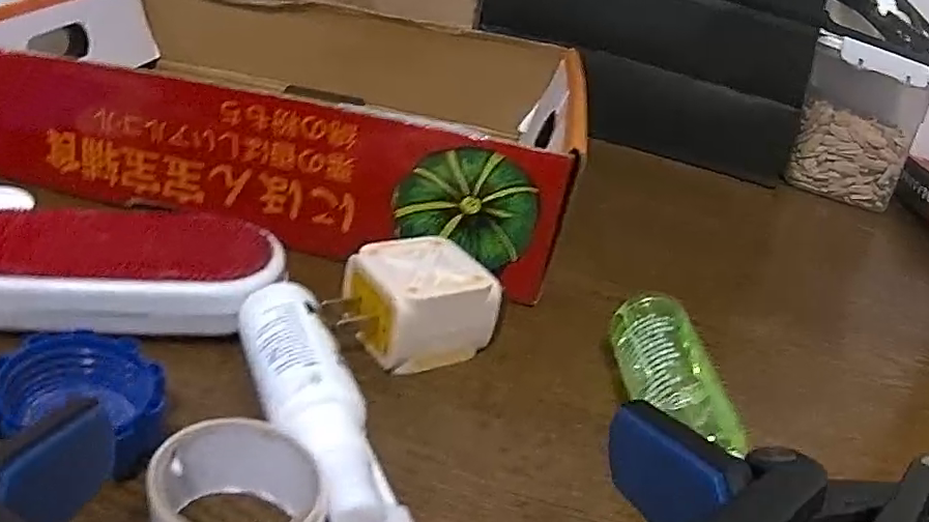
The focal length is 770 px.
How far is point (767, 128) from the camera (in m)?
0.514
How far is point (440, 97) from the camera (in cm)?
52.6
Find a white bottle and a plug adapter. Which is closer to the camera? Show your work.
White bottle: pixel (308, 368), depth ≈ 22.1 cm
Plug adapter: pixel (427, 306), depth ≈ 26.0 cm
Depths: 22.1 < 26.0
Closer: white bottle
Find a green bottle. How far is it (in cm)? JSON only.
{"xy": [675, 368], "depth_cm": 24.2}
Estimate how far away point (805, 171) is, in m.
0.528
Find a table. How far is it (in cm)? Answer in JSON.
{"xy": [727, 264], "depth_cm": 39.1}
